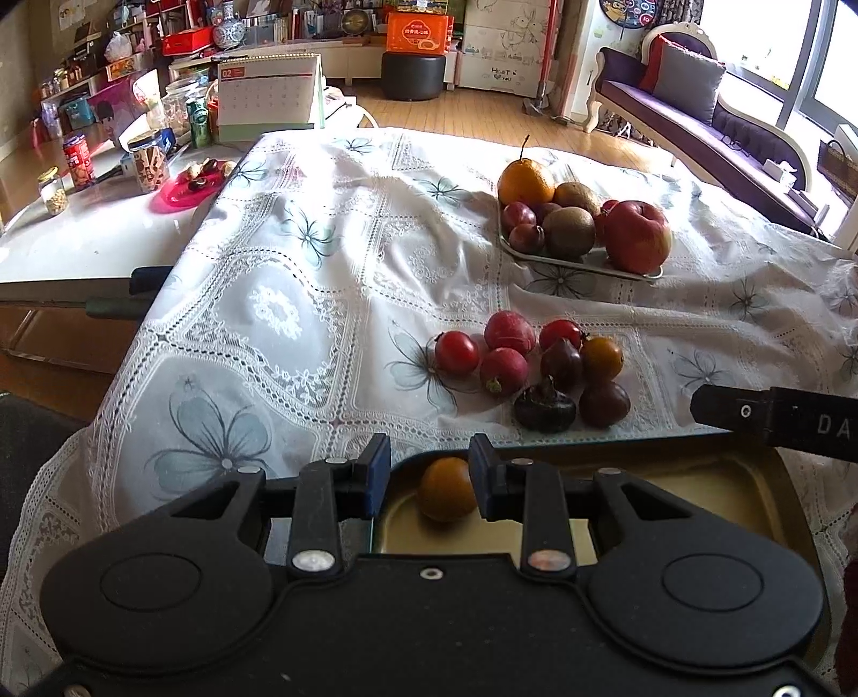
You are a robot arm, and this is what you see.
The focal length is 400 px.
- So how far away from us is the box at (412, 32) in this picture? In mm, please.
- The box at (412, 32) sits about 1828 mm away.
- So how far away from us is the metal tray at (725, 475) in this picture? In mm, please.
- The metal tray at (725, 475) sits about 249 mm away.
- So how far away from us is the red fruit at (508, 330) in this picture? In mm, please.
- The red fruit at (508, 330) sits about 318 mm away.
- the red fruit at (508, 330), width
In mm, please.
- About 42 mm, judging by the image.
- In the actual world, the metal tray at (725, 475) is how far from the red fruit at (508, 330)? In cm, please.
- Around 22.2 cm, point to point.
